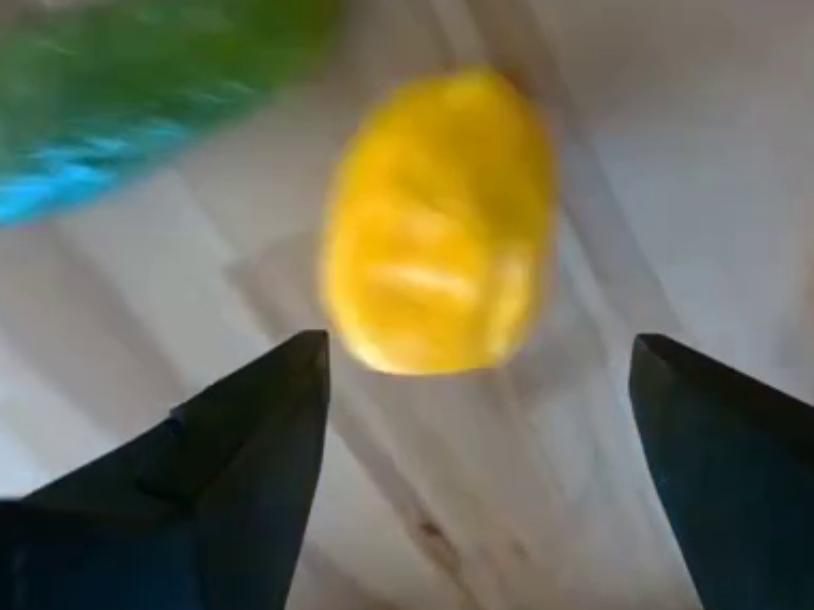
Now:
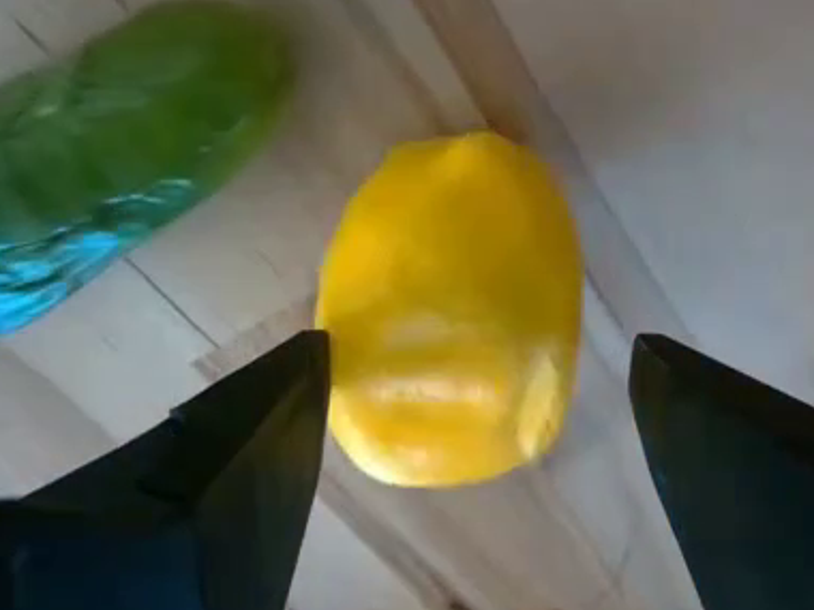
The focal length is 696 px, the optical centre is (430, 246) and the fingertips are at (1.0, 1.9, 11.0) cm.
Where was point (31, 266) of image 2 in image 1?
[110, 144]
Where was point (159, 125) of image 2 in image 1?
[226, 39]
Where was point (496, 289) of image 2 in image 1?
[482, 199]
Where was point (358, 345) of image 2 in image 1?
[362, 239]
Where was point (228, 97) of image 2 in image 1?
[284, 26]
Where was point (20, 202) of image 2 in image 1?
[108, 88]
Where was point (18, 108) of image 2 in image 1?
[114, 11]
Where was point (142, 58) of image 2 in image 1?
out of view
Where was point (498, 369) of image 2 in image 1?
[477, 267]
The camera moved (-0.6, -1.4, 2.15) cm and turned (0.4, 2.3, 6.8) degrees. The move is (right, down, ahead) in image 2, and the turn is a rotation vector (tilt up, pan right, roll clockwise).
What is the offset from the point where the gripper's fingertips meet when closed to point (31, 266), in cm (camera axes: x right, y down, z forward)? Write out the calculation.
Same point in image 1: (110, 144)
Lens distortion: small
Corrected for the turn = (110, 144) rotated by (-0.4, -2.3, -6.8) degrees = (66, 188)
Disparity in y = 188 - 266 = -78 px
Pixels from centre = 188 - 246 = -58 px
Depth = (focal length · move down - pixels from centre · move ahead) / disparity = (696 · (-1.4) - (-58) · 2.15) / (-78) = (-974.4 - (-124.7)) / (-78) = -849.7 / (-78) = 10.9 cm
Right of the camera = (x - centre x) · depth / focal length = (31 - 430) · 10.9 / 696 = -6.2 cm
Down from the camera = (y - centre y) · depth / focal length = (266 - 246) · 10.9 / 696 = 0.3 cm
Offset = (right, down, depth) - fingertips = (-6.2, 0.3, 10.9) - (1.0, 1.9, 11.0) = (-7.2, -1.6, -0.1) cm
If I closed now, would that point be between the fingertips? no
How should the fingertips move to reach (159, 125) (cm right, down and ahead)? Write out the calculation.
Same point in image 1: (226, 39)
Lens distortion: small
Corrected for the turn = (226, 39) rotated by (-0.4, -2.3, -6.8) degrees = (173, 69)
Disparity in y = 69 - 125 = -56 px
Pixels from centre = 69 - 246 = -177 px
Depth = (focal length · move down - pixels from centre · move ahead) / disparity = (696 · (-1.4) - (-177) · 2.15) / (-56) = (-974.4 - (-380.55)) / (-56) = -593.85 / (-56) = 10.6 cm
Right of the camera = (x - centre x) · depth / focal length = (159 - 430) · 10.6 / 696 = -4.1 cm
Down from the camera = (y - centre y) · depth / focal length = (125 - 246) · 10.6 / 696 = -1.8 cm
Offset = (right, down, depth) - fingertips = (-4.1, -1.8, 10.6) - (1.0, 1.9, 11.0) = (-5.1, -3.7, -0.4) cm
If I closed now, would that point be between the fingertips? no
